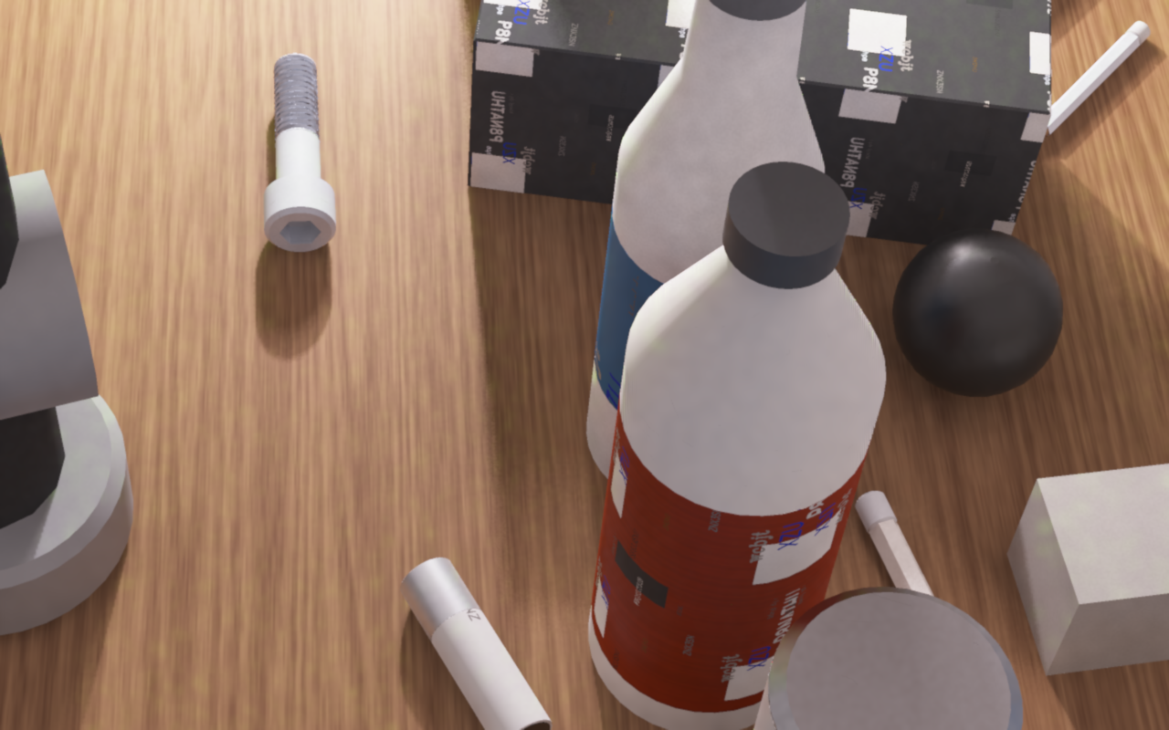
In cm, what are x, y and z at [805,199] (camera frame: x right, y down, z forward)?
(5.4, -4.1, 58.7)

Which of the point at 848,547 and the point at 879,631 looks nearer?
the point at 879,631

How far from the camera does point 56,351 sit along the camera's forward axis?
2.150 feet

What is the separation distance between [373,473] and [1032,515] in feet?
0.699

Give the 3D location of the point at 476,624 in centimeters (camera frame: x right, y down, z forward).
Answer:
(-3.3, 8.0, 73.5)

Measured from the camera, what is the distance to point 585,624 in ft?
2.487

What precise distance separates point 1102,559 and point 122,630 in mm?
303

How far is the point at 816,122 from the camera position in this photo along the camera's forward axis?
81.1 cm

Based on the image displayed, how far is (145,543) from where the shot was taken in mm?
765

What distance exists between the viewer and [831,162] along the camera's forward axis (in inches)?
32.55

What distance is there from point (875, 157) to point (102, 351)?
0.271 m

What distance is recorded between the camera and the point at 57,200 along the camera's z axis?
0.843 meters

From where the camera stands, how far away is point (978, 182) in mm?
827

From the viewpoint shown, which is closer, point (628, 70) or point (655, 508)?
point (655, 508)

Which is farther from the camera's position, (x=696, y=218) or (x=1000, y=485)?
(x=1000, y=485)

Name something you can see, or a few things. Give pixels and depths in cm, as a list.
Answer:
- box (868, 75): 79.9 cm
- battery (471, 649): 73.0 cm

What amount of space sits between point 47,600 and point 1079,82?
427mm

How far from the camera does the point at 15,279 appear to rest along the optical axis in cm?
64.8
